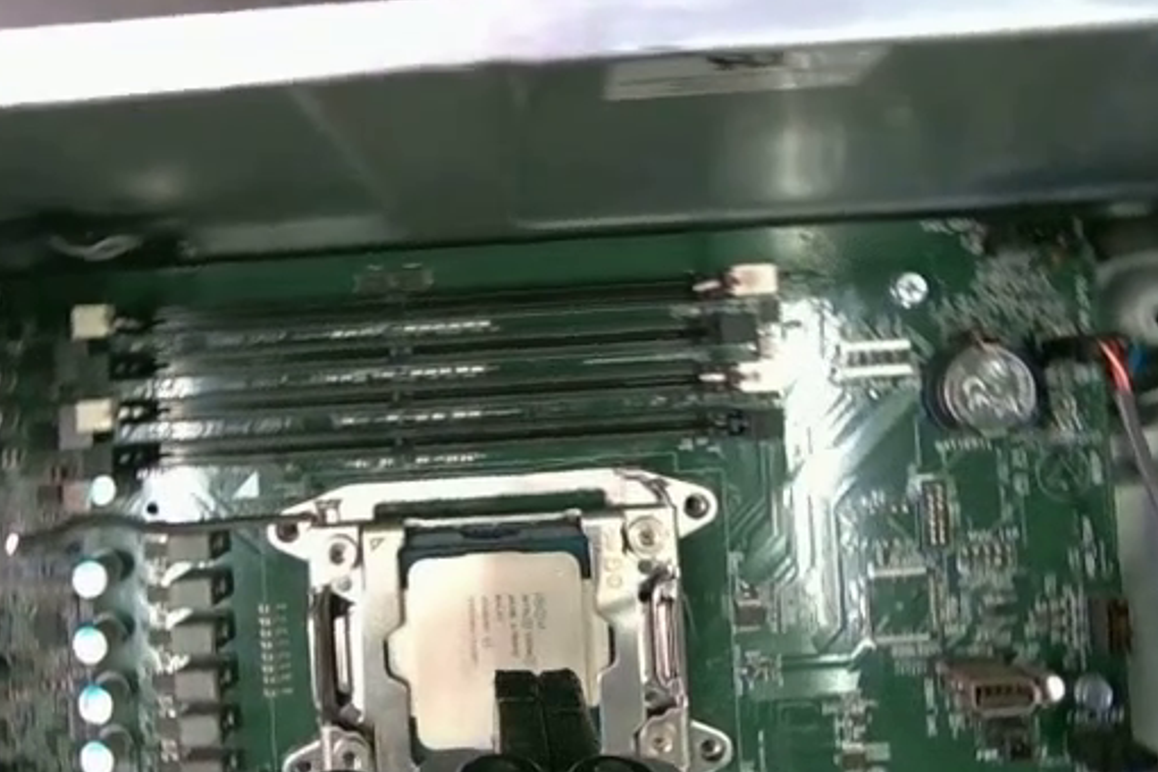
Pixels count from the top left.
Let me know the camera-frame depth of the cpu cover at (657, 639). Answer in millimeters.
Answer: 200 mm, roughly.
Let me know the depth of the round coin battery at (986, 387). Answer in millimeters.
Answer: 200 mm, roughly.
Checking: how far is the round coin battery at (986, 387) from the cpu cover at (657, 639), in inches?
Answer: It's about 3.7 in.
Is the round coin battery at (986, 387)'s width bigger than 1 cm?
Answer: yes
